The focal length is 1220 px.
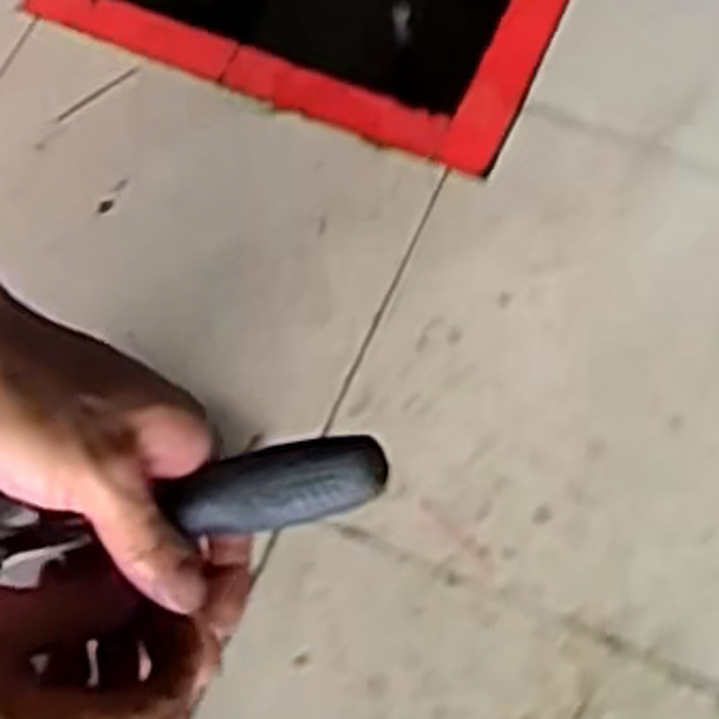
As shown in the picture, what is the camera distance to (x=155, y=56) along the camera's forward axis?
182.2cm

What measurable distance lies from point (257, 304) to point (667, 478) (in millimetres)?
599

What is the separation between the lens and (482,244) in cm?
171.0

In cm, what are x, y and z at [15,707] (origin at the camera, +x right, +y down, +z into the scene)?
(-12.2, 12.4, 44.5)

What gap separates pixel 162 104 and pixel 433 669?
887mm

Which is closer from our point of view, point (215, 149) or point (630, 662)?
point (630, 662)

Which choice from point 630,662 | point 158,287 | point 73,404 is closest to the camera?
point 73,404

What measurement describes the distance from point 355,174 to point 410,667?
67.7 centimetres

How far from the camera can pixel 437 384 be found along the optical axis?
168.8cm

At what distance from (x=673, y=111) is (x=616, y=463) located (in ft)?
1.721

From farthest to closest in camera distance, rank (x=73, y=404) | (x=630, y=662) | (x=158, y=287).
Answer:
(x=158, y=287) > (x=630, y=662) > (x=73, y=404)

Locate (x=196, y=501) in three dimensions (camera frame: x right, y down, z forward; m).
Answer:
(-0.063, 0.055, 0.476)

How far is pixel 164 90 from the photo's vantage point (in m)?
1.795

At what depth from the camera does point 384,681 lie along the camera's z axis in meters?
1.568

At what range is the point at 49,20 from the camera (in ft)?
6.017

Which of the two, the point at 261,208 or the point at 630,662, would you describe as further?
the point at 261,208

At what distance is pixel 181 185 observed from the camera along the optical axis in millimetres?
1749

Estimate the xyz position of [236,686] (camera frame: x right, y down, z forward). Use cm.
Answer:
(-15.2, 40.5, 154.2)

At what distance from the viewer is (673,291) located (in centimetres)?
169.0

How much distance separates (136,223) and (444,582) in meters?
0.658

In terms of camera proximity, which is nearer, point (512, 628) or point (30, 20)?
point (512, 628)

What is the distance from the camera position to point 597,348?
5.509ft

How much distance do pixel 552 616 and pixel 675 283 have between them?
49.0 centimetres
